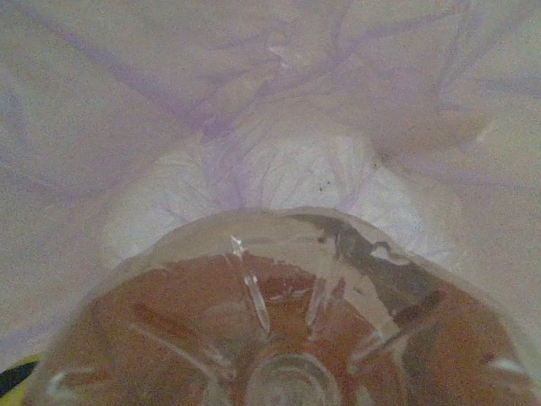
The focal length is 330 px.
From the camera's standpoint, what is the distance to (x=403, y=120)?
194 millimetres

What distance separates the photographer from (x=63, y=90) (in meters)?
0.187

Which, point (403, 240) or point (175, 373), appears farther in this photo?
point (403, 240)

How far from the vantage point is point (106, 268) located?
0.194 meters

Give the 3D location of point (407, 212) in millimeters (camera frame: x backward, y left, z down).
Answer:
(-198, -79, 5)

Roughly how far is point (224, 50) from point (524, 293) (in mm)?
233

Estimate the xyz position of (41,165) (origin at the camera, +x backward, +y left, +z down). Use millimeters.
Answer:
(-189, 134, -22)

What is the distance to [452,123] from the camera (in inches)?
7.67

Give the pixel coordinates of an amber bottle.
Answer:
(279, 338)

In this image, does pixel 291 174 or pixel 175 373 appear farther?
pixel 291 174

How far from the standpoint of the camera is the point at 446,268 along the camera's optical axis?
20.1 centimetres

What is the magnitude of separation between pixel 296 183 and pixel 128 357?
0.459 feet

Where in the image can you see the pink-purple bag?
[254, 101]

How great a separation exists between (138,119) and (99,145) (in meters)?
0.027

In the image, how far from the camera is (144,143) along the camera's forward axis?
0.624 ft

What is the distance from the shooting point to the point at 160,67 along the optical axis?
187 mm

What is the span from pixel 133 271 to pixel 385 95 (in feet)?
0.578

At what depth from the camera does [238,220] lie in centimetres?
19.0
